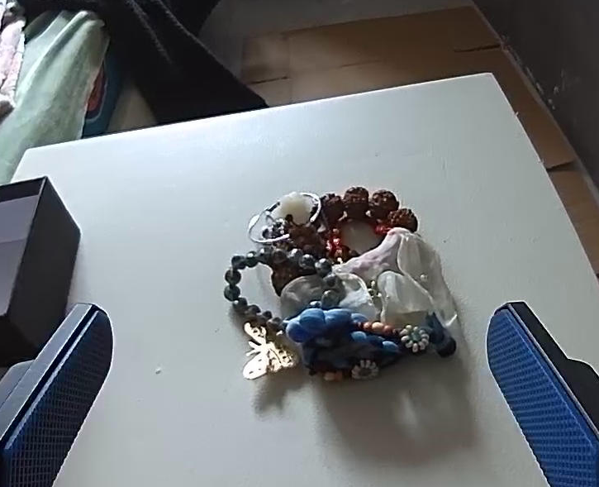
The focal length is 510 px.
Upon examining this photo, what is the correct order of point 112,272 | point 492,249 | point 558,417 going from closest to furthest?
point 558,417 < point 492,249 < point 112,272

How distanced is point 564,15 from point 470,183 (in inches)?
28.55

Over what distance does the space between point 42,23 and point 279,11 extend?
93.9 centimetres

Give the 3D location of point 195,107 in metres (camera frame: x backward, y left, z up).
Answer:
(-0.921, 0.196, 0.253)

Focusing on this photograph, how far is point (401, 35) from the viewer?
1245mm

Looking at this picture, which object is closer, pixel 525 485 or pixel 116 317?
pixel 525 485

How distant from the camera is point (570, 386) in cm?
7.9

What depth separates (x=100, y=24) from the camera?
2.262 feet

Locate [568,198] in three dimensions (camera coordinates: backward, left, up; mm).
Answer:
(-832, -488, 67)

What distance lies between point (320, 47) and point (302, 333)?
116.5 centimetres

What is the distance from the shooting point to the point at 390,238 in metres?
0.276

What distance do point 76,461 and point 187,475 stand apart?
68mm

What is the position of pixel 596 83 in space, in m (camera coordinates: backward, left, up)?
(-0.751, -0.523, 0.261)

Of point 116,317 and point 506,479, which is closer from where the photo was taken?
point 506,479

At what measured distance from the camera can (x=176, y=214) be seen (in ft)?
1.179

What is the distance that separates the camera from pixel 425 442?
0.233 metres

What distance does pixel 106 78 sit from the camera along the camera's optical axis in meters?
0.748

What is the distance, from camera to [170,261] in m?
0.333

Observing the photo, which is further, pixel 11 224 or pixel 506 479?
pixel 11 224

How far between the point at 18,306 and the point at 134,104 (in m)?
0.620

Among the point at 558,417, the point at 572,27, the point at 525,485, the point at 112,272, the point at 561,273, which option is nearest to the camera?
the point at 558,417

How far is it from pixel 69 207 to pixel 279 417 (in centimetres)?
24.4

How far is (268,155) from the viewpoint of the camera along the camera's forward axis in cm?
38.0
